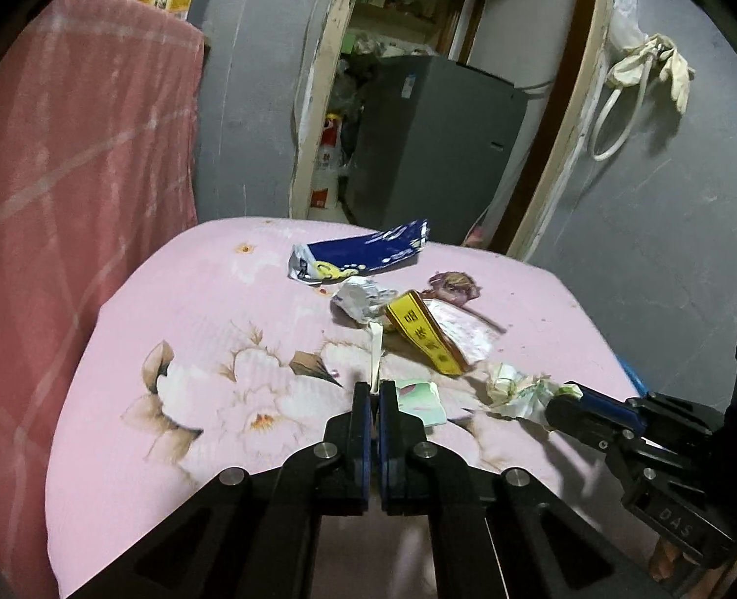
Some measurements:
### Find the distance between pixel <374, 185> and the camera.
around 45.7 in

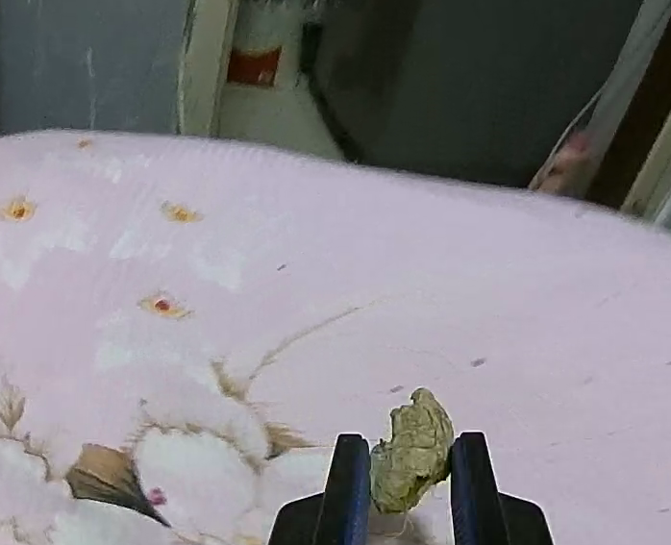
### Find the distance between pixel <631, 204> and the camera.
around 35.0 in

